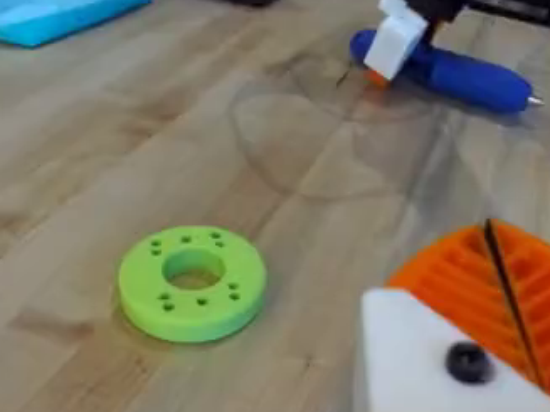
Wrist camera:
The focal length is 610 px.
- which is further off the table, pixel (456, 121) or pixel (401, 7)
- Pixel (401, 7)
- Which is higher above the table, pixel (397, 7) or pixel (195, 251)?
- Pixel (397, 7)
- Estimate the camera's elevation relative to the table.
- 28.2 cm
